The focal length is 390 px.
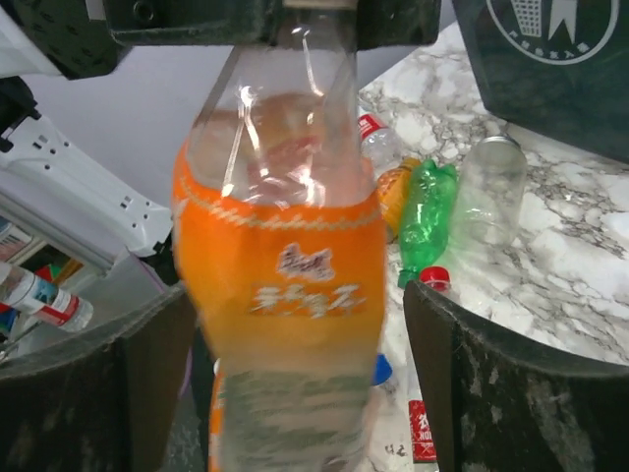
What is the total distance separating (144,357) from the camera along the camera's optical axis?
96 millimetres

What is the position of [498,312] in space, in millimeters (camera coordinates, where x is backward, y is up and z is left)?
(-396, -76, -187)

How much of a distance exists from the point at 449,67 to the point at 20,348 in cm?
103.3

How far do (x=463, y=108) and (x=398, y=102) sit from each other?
0.126m

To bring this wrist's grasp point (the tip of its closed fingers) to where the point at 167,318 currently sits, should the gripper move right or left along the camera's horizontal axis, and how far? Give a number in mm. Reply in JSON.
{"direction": "left", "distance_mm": 37}

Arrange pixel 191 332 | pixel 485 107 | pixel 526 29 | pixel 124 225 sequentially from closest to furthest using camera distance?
pixel 191 332
pixel 526 29
pixel 124 225
pixel 485 107

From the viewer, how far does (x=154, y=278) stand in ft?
2.370

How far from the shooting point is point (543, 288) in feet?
1.273

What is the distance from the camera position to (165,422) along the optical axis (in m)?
0.108

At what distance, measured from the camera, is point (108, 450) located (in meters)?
0.079

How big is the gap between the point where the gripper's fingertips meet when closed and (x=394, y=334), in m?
0.315

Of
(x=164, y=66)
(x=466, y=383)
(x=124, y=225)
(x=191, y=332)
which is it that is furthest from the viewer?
(x=164, y=66)

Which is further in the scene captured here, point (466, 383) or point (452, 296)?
point (452, 296)

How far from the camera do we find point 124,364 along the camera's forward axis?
86 millimetres

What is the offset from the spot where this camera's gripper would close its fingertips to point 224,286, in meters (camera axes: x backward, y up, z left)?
(0.059, 0.008, 0.016)

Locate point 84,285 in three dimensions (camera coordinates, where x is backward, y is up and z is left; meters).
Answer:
(-0.842, -0.103, 0.515)

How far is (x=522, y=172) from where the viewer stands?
0.451 metres

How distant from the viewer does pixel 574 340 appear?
1.147 feet

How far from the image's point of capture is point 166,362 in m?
0.109

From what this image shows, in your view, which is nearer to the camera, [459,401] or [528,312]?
[459,401]

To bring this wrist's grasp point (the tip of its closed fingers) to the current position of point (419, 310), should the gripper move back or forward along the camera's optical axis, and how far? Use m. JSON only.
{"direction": "back", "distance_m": 0.031}

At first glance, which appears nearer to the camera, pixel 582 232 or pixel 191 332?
pixel 191 332

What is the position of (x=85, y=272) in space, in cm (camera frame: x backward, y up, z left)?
(-86.1, -7.7, 52.2)

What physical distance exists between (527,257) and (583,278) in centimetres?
5.6

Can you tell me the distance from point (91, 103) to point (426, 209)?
1.915 ft

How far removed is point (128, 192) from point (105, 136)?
280 mm

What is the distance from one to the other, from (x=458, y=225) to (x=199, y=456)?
0.416 metres
